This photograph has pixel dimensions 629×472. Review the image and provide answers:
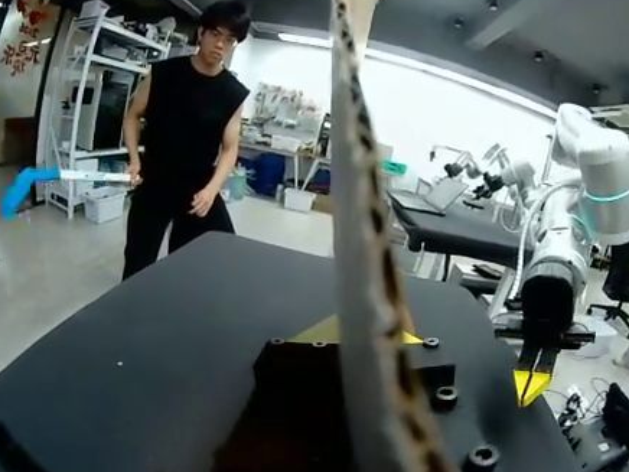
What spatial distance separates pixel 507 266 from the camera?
126.2 centimetres

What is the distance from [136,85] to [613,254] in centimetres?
528.1

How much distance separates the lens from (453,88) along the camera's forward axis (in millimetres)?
4156

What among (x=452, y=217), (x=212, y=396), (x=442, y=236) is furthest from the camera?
(x=452, y=217)

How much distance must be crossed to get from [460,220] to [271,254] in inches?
51.90

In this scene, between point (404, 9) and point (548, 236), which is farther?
point (404, 9)

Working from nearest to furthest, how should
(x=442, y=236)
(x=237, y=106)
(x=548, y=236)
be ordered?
(x=548, y=236) < (x=237, y=106) < (x=442, y=236)

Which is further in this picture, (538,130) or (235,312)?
(538,130)

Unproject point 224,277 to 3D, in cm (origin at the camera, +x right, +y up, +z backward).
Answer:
(-16.8, -7.9, -54.7)

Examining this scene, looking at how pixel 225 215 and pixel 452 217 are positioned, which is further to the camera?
pixel 452 217

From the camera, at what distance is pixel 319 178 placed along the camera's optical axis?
439.7cm

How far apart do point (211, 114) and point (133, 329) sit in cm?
91.9

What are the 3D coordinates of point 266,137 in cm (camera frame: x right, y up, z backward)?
(-74.3, 143.4, -432.1)

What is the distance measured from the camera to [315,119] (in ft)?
14.902

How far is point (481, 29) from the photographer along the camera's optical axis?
9.413ft

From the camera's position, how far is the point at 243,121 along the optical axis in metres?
4.469

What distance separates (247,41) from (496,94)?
436.4 centimetres

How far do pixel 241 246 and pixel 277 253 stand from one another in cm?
8.7

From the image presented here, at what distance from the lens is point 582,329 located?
24.5 centimetres

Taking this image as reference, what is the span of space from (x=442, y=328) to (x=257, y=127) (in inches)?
179.13

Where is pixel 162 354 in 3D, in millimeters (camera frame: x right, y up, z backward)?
(-192, -150, -326)

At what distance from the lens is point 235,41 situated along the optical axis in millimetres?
902

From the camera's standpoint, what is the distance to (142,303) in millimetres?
405
